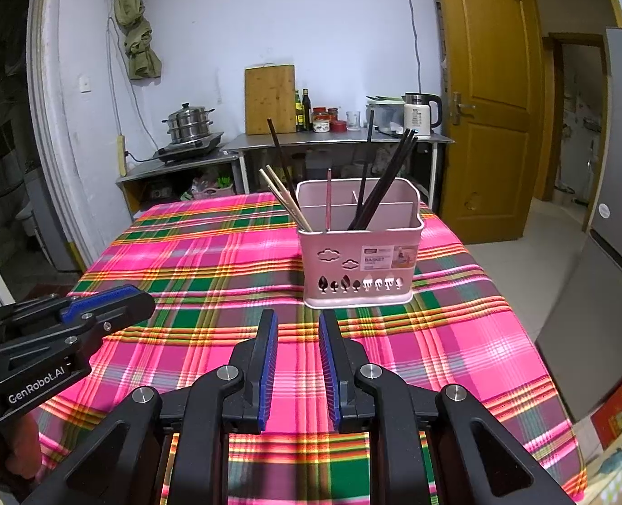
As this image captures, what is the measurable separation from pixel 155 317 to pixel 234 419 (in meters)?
0.360

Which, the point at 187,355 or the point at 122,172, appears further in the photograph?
the point at 122,172

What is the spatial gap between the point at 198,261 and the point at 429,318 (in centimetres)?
38.5

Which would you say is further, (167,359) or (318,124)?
(318,124)

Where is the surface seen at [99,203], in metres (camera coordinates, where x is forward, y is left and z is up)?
(1.142, 1.109, 0.257)

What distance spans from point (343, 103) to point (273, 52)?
1.825 feet

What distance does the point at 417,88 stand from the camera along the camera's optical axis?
150.6 cm

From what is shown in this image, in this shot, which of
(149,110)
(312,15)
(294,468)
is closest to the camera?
(294,468)

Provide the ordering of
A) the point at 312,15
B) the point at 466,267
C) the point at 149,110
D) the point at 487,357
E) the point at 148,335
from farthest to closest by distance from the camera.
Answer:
the point at 149,110 → the point at 312,15 → the point at 466,267 → the point at 148,335 → the point at 487,357

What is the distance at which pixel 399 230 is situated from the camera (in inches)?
11.87

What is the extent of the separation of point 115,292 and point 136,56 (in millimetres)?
1908

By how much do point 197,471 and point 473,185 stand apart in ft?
6.034

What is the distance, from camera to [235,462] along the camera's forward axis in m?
0.192

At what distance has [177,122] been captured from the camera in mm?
1293

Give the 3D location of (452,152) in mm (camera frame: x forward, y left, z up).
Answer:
(1377, -816, 564)

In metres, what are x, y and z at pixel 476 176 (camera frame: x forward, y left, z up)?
(1.459, -1.027, 0.460)

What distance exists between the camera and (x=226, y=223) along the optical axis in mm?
593

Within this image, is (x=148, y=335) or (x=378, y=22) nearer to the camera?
(x=148, y=335)

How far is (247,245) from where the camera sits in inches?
20.03

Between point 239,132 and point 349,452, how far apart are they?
1808 millimetres

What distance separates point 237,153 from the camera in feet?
4.229

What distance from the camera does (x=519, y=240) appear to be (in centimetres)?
173.0

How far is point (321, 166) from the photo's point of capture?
1668 millimetres
